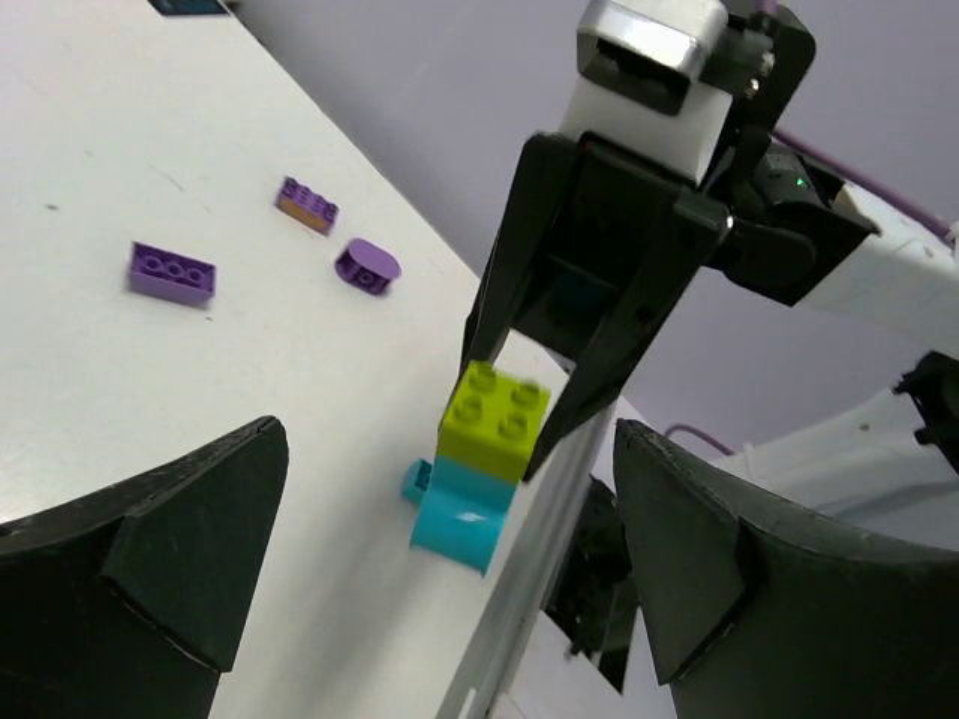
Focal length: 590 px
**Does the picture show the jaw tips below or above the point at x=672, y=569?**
In the picture, the jaw tips are above the point at x=672, y=569.

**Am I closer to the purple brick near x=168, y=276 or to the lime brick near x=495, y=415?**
The lime brick sits closer.

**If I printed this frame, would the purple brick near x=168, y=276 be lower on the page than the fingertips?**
No.

